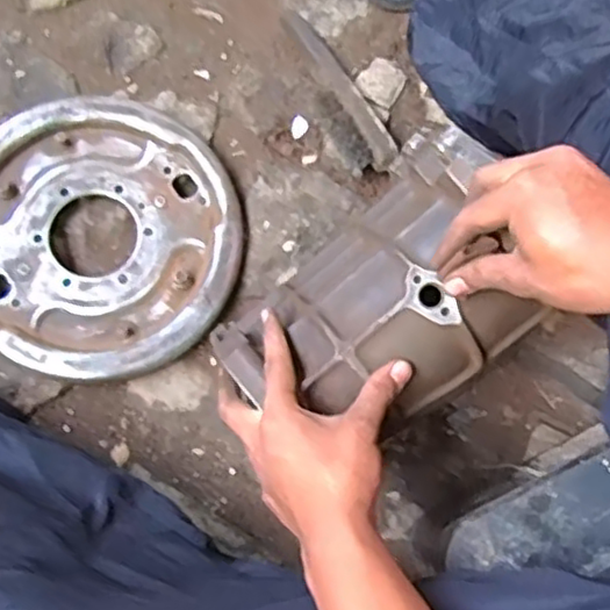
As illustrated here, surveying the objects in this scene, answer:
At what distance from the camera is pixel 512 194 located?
43.9 cm

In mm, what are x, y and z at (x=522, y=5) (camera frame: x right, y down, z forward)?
(185, -256, 665)

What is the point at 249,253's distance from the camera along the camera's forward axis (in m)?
0.80

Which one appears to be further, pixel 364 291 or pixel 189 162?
pixel 189 162

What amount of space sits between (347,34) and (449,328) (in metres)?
0.49

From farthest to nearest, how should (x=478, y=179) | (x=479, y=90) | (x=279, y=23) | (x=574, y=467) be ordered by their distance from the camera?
(x=279, y=23)
(x=479, y=90)
(x=574, y=467)
(x=478, y=179)

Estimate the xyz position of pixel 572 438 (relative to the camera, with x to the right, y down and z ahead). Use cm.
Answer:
(26.1, 13.1, 73.6)

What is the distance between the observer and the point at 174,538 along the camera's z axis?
22.09 inches

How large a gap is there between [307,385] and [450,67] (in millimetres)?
388

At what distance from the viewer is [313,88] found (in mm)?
856

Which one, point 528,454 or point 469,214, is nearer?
point 469,214

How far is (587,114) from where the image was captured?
0.58 meters

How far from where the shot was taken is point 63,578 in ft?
1.58

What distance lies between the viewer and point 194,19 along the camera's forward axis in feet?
2.90

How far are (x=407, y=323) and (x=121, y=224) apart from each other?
39.8 centimetres

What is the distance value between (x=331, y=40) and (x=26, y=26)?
353mm

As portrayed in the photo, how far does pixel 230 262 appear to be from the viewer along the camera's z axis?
2.537 ft

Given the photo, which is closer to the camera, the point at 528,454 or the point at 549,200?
the point at 549,200

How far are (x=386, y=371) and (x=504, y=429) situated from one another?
30.4 cm

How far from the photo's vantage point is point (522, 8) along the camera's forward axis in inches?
26.17

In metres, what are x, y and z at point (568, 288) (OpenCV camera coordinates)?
(0.148, -0.009, 0.428)

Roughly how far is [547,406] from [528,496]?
0.877ft

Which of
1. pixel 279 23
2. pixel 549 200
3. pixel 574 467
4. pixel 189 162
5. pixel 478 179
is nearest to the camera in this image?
pixel 549 200
